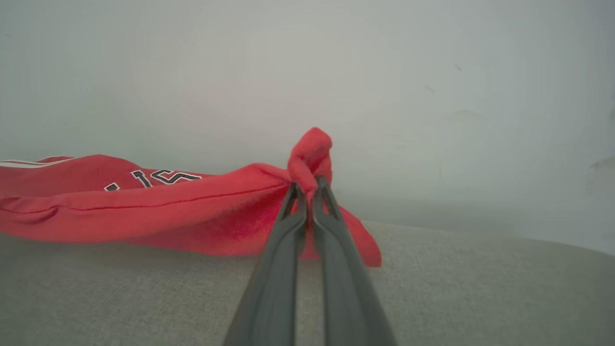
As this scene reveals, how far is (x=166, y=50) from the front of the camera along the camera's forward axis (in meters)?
0.300

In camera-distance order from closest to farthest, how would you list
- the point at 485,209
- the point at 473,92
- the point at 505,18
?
the point at 505,18
the point at 473,92
the point at 485,209

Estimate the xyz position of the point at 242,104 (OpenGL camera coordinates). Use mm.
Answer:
(-89, 94, -333)

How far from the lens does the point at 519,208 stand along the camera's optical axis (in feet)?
1.237

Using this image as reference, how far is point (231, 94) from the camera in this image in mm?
326

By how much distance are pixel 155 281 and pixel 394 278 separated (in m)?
0.195

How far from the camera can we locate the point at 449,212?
1.329 feet

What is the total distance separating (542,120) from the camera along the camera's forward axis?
0.282 meters

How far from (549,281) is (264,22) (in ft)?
1.241

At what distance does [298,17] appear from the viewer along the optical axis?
0.255 meters

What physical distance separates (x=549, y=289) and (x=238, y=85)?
1.284 ft

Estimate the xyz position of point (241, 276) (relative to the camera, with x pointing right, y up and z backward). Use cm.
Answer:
(-5.2, -8.8, -19.0)

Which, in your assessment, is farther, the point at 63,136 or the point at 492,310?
the point at 63,136

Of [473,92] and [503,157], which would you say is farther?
[503,157]

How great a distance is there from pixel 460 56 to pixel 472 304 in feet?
0.813

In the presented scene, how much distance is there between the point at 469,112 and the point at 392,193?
6.56 inches

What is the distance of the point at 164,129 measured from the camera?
38.3 cm

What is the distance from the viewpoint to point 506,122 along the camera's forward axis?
0.957 feet

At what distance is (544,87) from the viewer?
0.257 metres

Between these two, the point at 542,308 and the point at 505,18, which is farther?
the point at 505,18

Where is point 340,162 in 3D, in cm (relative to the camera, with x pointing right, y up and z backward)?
(5.6, 1.1, -37.3)

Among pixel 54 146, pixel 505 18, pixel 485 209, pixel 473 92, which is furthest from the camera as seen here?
pixel 54 146

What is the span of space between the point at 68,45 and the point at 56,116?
16.6cm
